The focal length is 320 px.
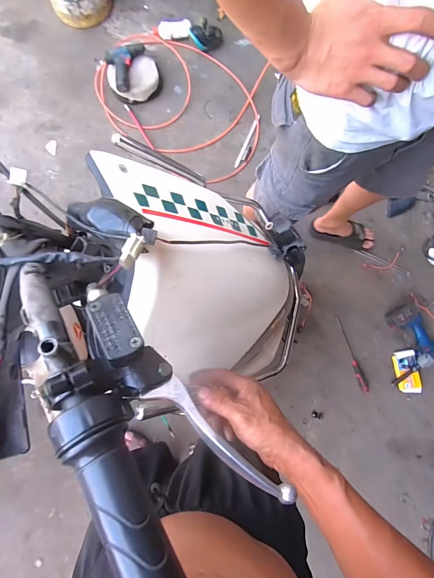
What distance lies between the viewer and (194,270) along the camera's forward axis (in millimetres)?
444

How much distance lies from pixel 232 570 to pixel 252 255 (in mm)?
404

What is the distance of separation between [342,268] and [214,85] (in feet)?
3.401

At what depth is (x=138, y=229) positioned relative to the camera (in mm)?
348

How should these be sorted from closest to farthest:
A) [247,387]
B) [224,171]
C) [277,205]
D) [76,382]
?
[76,382] < [247,387] < [277,205] < [224,171]

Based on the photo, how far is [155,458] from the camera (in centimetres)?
75.3

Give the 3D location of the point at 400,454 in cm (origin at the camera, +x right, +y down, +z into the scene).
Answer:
(67.4, 60.9, 116.1)

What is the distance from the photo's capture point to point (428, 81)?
0.410 meters

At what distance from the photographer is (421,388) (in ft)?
3.965

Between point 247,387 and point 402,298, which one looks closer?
point 247,387

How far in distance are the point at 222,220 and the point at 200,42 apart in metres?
1.426

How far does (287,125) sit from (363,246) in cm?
85.7

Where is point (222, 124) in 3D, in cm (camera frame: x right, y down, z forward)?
(2.6, -76.0, 145.6)

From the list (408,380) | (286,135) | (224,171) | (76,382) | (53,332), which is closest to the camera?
(76,382)

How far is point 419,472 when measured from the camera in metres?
1.149

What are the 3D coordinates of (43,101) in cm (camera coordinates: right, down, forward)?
(-76.4, -82.5, 138.8)

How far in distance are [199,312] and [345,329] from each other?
0.980 meters

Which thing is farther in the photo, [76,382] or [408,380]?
[408,380]

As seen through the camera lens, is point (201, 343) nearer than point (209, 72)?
Yes

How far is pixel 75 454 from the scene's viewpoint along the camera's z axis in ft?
0.626

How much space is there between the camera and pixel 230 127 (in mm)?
1453

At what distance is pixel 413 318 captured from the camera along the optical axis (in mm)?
1213

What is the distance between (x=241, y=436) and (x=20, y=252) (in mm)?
310
